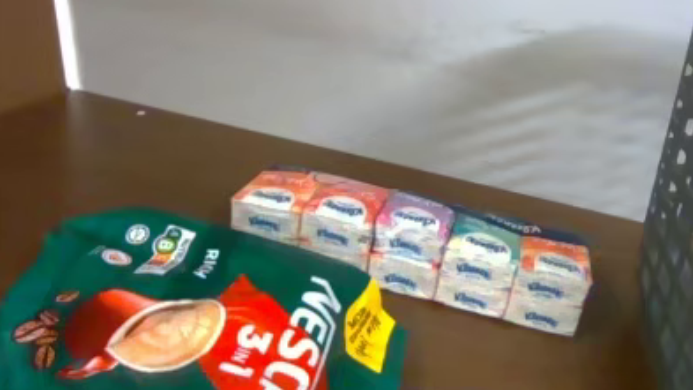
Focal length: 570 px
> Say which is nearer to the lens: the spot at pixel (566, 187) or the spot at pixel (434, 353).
The spot at pixel (434, 353).
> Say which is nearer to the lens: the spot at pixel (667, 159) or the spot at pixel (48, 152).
The spot at pixel (667, 159).
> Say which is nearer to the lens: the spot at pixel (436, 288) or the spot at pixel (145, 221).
The spot at pixel (145, 221).
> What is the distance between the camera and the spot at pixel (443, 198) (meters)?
~0.584 m.
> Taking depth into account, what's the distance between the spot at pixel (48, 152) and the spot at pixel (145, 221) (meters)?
~0.291 m.
